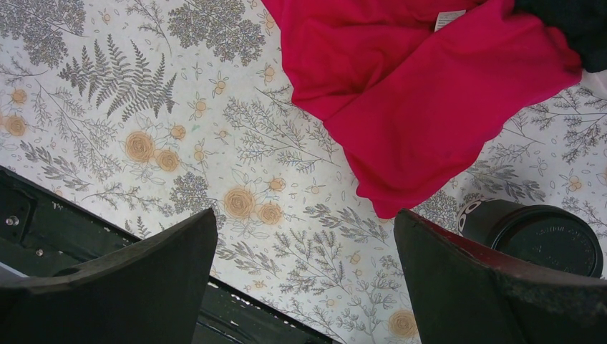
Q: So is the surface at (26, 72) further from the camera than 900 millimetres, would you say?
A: no
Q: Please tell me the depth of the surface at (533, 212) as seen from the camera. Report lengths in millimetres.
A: 252
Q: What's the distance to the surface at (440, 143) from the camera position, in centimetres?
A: 32.5
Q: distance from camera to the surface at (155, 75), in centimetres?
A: 37.8
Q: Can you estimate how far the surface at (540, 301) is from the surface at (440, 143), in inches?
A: 11.5
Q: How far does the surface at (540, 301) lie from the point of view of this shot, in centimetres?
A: 5.6
